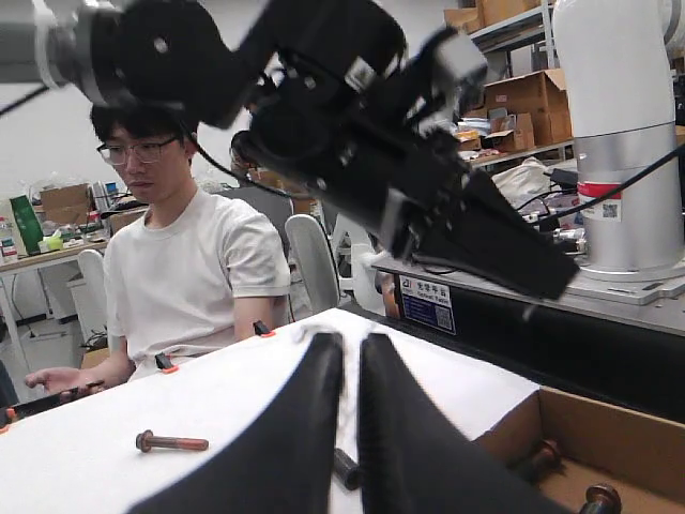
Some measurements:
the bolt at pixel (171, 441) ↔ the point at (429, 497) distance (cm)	49.2
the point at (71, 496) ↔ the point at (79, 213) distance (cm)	335.6
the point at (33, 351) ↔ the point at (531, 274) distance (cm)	377.6
